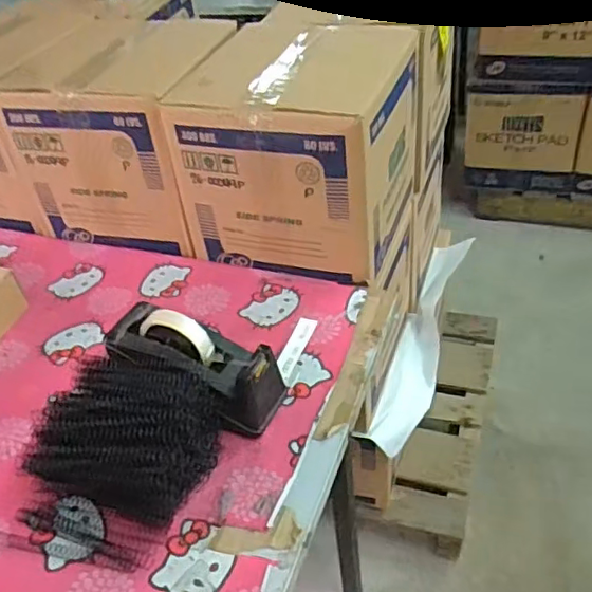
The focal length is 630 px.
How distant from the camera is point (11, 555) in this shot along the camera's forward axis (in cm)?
63.5

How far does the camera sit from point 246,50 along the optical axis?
0.914 metres

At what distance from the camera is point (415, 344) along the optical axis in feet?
4.062

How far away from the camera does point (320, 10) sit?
3.298ft

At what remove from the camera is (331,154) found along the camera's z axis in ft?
2.520

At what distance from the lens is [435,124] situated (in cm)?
112.6

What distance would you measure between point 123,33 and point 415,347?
2.554 ft

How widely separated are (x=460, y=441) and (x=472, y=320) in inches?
15.41

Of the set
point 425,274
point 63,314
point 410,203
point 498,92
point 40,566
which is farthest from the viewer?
point 498,92

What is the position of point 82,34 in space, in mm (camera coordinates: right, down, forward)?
(-353, -433, 1035)

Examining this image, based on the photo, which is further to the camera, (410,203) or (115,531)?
(410,203)

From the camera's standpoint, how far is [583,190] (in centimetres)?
188.6

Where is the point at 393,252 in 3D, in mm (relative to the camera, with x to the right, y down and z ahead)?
(160, -72, 1024)

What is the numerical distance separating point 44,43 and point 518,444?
4.208ft

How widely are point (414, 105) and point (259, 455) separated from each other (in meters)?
0.594

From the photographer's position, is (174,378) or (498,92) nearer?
(174,378)

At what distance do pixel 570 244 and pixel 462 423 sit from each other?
2.831 feet

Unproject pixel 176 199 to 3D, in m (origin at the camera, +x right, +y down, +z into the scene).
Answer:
(-0.176, -0.142, 0.919)

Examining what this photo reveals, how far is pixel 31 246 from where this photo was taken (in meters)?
1.051

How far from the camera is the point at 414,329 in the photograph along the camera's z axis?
125.7 cm

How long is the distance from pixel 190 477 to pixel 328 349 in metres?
0.244

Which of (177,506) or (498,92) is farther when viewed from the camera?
(498,92)

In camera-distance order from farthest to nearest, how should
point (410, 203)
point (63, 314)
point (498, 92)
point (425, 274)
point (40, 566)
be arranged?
1. point (498, 92)
2. point (425, 274)
3. point (410, 203)
4. point (63, 314)
5. point (40, 566)
